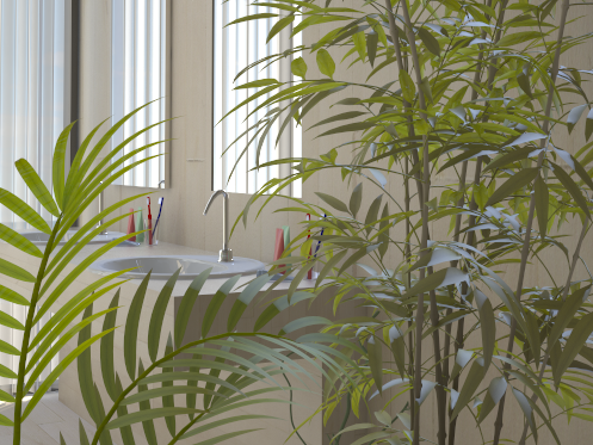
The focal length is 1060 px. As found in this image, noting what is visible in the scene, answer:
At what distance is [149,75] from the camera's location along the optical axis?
13.4 feet

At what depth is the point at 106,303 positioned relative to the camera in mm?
2944

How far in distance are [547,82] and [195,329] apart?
4.62 ft

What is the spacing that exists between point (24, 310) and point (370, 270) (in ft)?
11.3

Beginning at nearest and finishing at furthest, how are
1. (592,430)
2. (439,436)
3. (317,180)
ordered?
(439,436) < (592,430) < (317,180)

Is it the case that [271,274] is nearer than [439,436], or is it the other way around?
[271,274]

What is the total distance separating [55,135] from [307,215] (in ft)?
7.99

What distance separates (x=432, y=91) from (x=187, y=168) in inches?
95.7

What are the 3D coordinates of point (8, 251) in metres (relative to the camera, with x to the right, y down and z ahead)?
(-1.07, 0.10, 3.97)

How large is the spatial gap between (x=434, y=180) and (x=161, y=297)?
4.08 feet

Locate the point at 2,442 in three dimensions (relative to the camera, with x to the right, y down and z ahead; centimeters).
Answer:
(-113, 84, 417)

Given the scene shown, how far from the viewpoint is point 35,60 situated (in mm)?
4780

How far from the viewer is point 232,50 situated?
3.46 m

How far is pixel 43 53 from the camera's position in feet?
15.9

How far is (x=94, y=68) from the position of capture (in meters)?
4.77

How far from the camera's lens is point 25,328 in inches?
43.8

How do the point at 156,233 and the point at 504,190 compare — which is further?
the point at 156,233

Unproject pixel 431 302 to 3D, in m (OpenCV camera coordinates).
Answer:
(0.19, 0.11, 1.52)

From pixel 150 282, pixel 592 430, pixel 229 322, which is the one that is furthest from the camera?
pixel 150 282

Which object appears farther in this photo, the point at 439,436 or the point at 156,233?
the point at 156,233

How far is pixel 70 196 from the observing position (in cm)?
104

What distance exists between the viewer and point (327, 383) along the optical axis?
146 centimetres

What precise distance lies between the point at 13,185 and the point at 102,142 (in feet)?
12.8
